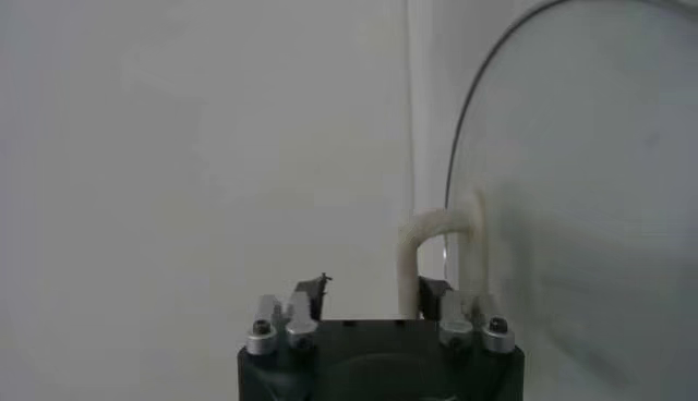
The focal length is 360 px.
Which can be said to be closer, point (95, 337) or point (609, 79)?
point (609, 79)

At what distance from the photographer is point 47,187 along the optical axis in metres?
0.47

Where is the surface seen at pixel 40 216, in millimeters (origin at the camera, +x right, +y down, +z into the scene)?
(-408, 13, 471)

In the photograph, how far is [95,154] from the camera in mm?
479

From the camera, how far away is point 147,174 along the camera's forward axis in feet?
1.61

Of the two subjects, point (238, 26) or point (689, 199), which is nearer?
point (689, 199)

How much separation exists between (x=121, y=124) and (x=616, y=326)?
0.56m

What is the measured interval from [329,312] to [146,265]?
0.27 metres

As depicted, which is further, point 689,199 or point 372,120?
point 372,120

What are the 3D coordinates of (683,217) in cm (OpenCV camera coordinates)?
(11.1, 0.4, 11.9)

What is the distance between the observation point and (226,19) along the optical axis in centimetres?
49.7

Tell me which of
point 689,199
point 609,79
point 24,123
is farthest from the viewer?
point 24,123

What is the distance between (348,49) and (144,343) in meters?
0.51

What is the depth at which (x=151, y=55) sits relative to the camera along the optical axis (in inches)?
19.04

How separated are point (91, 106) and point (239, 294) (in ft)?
1.06

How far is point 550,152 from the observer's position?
188 mm

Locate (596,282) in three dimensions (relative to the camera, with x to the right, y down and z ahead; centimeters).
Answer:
(10.9, 3.4, 15.8)

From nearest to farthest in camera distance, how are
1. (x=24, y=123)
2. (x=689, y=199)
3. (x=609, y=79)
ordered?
(x=689, y=199) < (x=609, y=79) < (x=24, y=123)

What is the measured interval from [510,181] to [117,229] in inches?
19.47

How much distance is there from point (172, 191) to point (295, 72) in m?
0.24

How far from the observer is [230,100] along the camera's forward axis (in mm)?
501

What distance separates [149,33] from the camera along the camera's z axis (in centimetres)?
48.3

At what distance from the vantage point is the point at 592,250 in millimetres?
159
